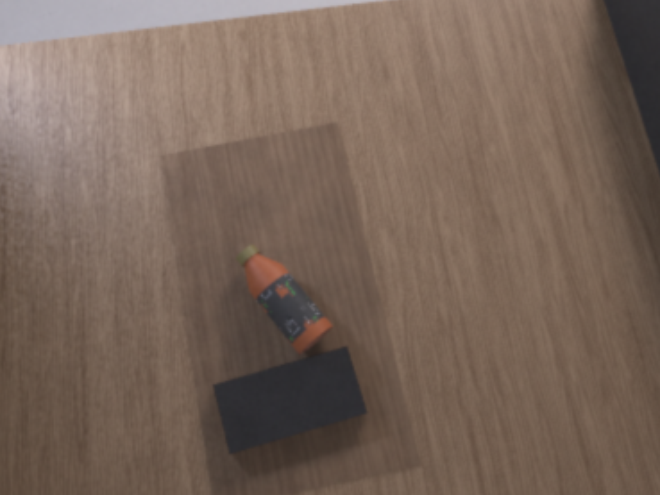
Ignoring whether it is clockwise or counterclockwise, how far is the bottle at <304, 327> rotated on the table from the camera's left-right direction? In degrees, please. 50°
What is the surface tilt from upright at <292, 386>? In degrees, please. 90°
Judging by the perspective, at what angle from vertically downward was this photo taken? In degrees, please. 15°
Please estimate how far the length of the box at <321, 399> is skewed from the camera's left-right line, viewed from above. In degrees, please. 17°
